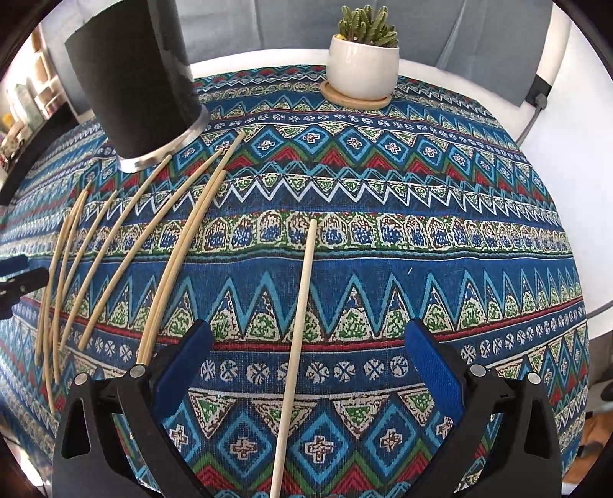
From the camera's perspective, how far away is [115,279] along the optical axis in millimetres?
123

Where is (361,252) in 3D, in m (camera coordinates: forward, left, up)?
(0.134, -0.033, 0.002)

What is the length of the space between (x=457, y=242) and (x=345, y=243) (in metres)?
0.080

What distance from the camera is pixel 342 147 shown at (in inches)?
6.89

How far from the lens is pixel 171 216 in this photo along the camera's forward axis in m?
0.147

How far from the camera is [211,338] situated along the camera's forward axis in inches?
4.09

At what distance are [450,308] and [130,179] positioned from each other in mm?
275

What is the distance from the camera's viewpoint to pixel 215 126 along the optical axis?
197 mm

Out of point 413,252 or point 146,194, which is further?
point 146,194

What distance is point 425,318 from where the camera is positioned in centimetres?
11.6

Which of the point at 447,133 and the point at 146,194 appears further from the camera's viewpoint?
the point at 447,133

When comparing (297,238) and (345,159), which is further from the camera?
(345,159)

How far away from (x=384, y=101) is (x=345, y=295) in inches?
8.37

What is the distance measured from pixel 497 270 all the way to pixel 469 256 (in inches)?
1.14

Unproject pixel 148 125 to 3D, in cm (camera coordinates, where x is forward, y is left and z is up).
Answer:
(14.8, 13.7, 11.2)

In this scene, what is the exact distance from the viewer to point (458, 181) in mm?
165

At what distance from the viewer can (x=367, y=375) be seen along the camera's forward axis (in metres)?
0.104
